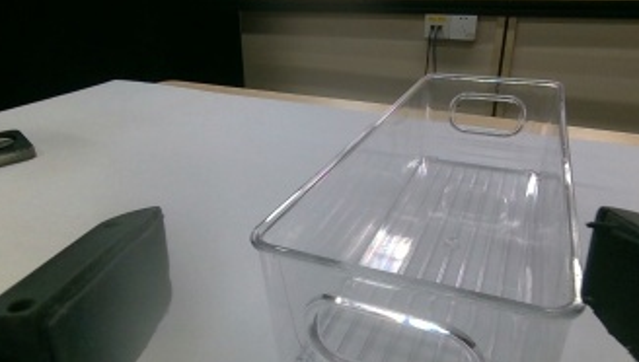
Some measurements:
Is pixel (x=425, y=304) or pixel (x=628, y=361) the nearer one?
pixel (x=425, y=304)
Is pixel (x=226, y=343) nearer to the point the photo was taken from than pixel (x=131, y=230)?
no
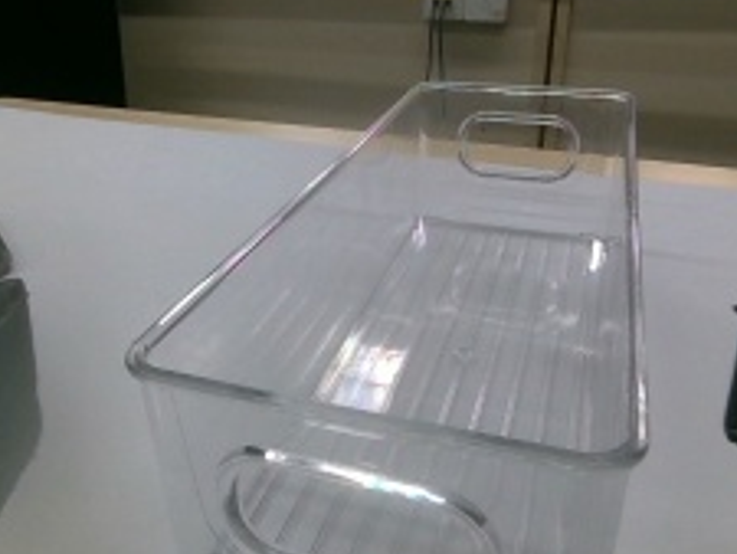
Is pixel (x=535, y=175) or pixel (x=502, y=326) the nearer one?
pixel (x=502, y=326)
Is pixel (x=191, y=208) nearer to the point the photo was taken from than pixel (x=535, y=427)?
no
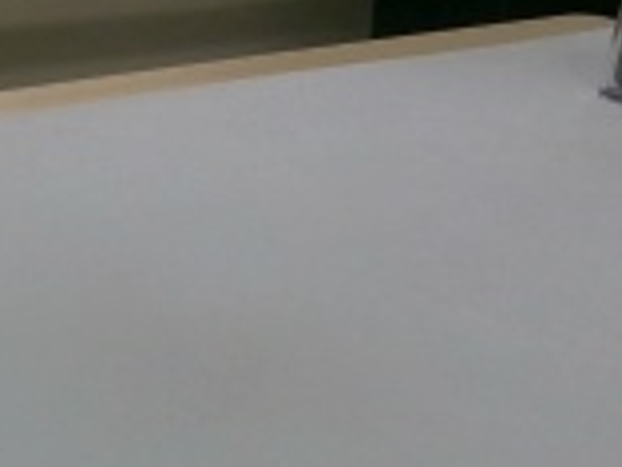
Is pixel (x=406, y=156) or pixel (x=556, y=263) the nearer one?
pixel (x=556, y=263)
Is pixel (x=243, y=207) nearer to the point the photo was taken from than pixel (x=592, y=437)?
no
